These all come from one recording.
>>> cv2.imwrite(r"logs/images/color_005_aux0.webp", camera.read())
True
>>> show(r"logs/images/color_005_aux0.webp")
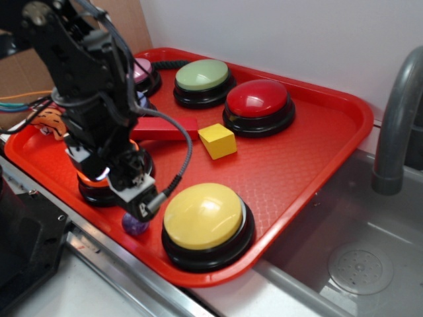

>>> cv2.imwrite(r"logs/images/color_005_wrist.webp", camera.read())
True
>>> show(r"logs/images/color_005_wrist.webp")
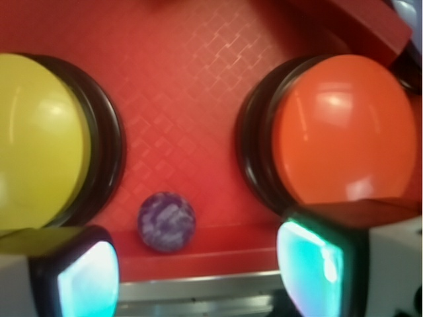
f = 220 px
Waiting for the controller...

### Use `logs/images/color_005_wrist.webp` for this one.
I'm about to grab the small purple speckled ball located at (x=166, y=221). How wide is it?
Just about 24 millimetres.

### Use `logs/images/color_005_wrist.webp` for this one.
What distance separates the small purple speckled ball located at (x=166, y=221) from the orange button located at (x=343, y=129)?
80 millimetres or so.

